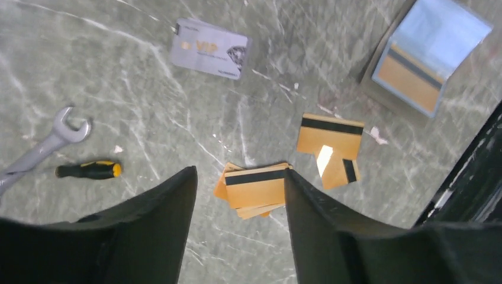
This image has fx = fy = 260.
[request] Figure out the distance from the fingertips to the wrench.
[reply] The fingertips are 31.8 centimeters from the wrench.
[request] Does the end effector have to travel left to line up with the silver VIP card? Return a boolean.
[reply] true
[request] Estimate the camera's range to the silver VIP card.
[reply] It's roughly 32.4 centimeters from the lens.
